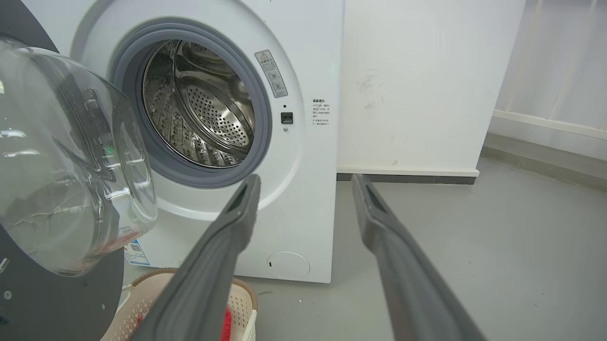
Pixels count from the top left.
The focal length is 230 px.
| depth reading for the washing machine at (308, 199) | 0.509 m |
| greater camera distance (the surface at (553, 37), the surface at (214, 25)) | the surface at (553, 37) |
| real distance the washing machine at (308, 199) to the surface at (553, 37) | 1.527 m |
